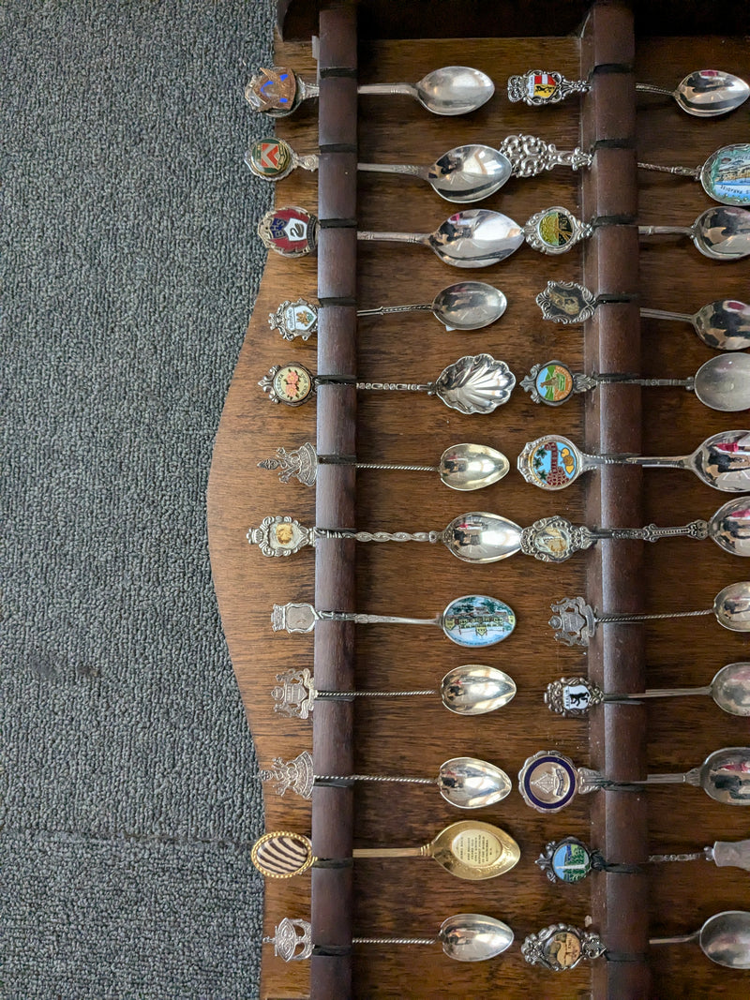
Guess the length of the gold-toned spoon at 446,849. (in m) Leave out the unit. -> 0.111
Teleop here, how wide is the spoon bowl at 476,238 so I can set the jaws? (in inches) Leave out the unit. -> 1.0
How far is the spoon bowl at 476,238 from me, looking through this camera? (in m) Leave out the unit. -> 0.414
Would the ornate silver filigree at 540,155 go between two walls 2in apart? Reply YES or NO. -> YES
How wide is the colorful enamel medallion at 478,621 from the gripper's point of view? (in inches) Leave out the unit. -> 0.9
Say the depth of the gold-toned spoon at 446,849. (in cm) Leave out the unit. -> 39.6
